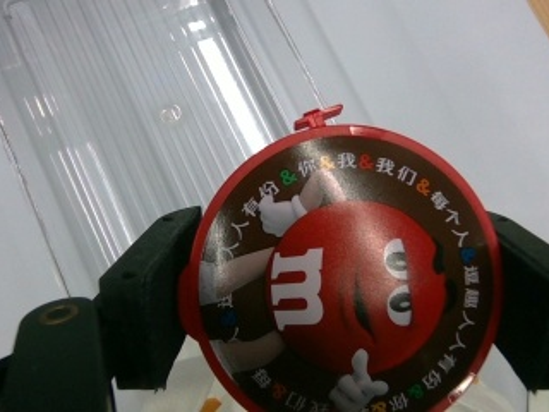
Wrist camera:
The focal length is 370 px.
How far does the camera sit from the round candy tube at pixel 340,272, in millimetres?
75 mm
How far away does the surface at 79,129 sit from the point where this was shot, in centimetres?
26.7 cm
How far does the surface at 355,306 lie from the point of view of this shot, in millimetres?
74 mm
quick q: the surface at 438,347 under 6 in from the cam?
yes
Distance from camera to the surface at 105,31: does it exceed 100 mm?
yes
